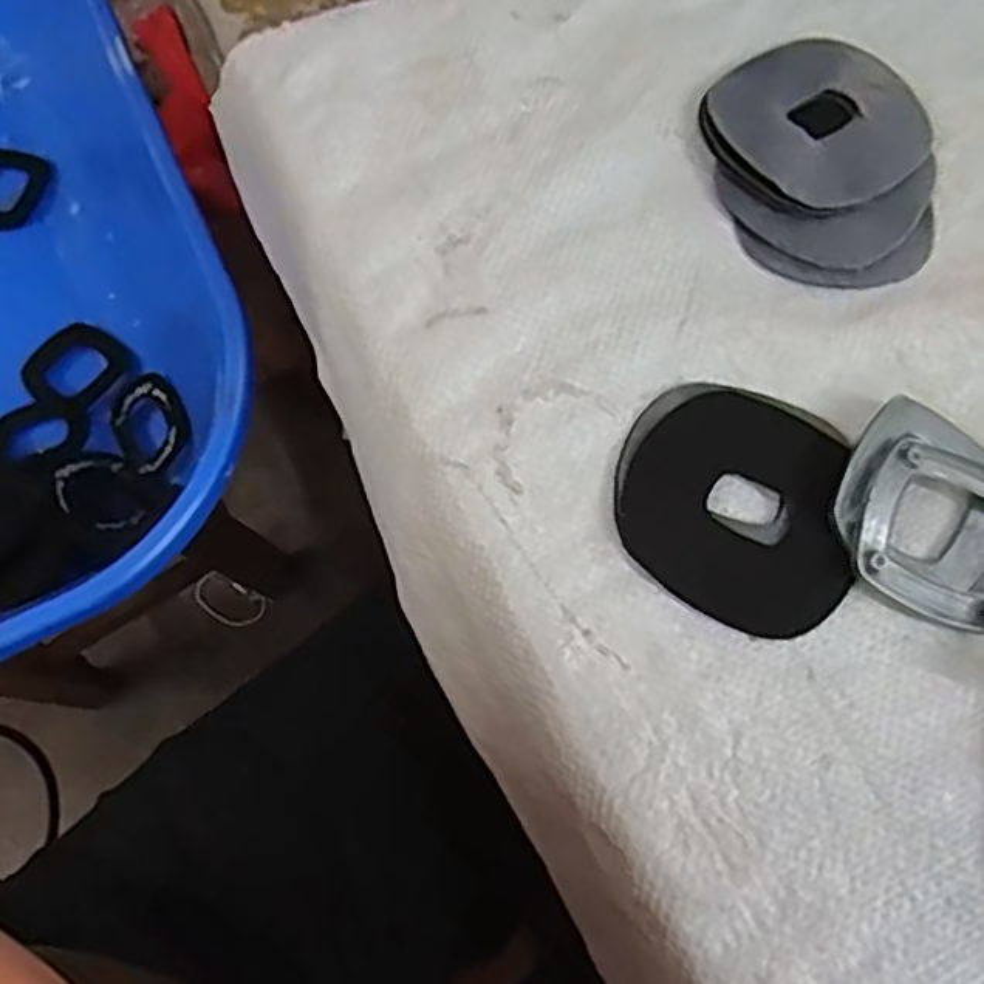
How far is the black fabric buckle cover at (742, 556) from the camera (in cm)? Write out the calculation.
Edge pixels: (734, 388), (734, 629)
Actual size ≈ 8.2 cm
Apparent size = 629 − 388 = 241 px
Focal length ≈ 890 px
Distance from the camera = focal length × actual size ÷ apparent size = 890 × 8.2 ÷ 241 = 30.3 cm
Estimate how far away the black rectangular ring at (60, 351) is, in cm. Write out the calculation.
Edge pixels: (36, 402), (111, 334)
Actual size ≈ 6.7 cm
Apparent size = √((111 − 36)² + (402 − 334)²) = 101 px
Distance from the camera = focal length × actual size ÷ apparent size = 890 × 6.7 ÷ 101 = 59.0 cm
